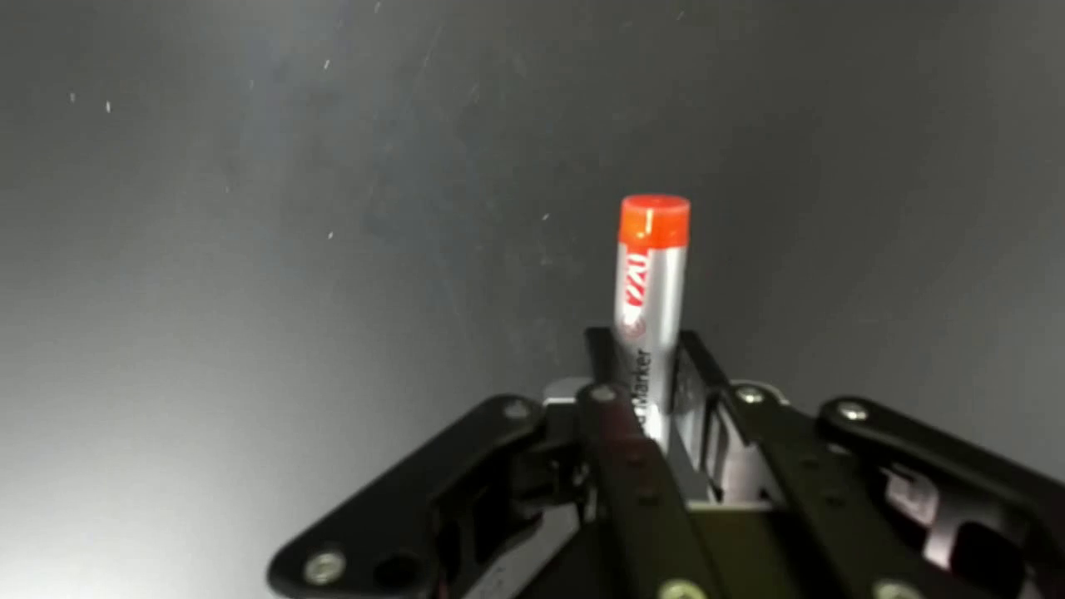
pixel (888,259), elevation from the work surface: 0.0 cm.
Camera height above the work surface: 25.8 cm.
